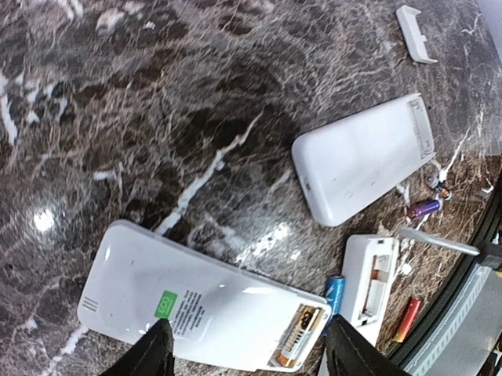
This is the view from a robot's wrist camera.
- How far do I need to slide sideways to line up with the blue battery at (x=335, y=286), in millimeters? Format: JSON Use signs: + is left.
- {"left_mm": -55}
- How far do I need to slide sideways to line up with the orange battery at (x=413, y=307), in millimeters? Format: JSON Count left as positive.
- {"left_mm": -151}
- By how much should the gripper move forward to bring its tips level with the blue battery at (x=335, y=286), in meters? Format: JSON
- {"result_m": 0.056}
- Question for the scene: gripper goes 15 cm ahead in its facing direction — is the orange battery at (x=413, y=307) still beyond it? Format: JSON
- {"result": false}
